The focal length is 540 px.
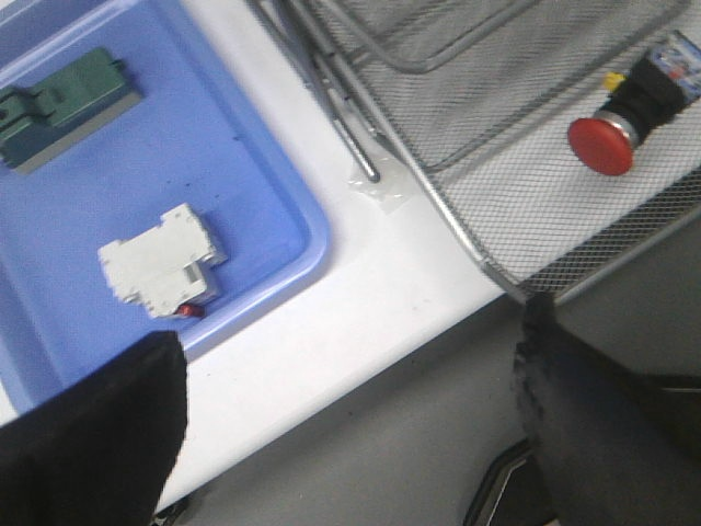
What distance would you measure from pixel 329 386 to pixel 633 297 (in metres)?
0.932

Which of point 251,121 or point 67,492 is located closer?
point 67,492

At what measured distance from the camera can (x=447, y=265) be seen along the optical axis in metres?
0.406

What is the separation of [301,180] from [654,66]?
0.230 meters

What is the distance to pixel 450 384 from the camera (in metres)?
1.127

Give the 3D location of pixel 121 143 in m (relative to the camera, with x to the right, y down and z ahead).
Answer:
(-0.190, -0.079, 0.446)

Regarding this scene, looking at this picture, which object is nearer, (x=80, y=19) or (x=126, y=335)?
(x=126, y=335)

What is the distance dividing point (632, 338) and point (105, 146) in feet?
3.436

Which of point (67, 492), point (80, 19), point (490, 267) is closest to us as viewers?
point (67, 492)

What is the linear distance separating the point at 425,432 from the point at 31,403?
0.874m

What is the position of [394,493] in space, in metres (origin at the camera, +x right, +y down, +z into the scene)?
(0.089, 0.521, 1.104)

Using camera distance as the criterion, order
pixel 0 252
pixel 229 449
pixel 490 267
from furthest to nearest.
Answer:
pixel 0 252 → pixel 229 449 → pixel 490 267

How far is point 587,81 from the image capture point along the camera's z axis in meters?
0.409

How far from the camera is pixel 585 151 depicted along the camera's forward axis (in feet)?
0.985

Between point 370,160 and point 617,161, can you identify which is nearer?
point 617,161

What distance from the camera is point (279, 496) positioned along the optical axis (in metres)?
1.142

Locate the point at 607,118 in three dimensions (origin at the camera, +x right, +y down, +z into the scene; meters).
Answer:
(0.133, -0.062, 0.282)

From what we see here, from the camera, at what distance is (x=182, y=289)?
37.8cm

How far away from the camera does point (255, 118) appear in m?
0.411

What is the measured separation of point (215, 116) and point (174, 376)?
0.377 m

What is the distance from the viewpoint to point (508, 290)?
11.26 inches

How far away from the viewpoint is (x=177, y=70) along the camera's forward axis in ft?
1.498

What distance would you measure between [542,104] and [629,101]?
0.132 m
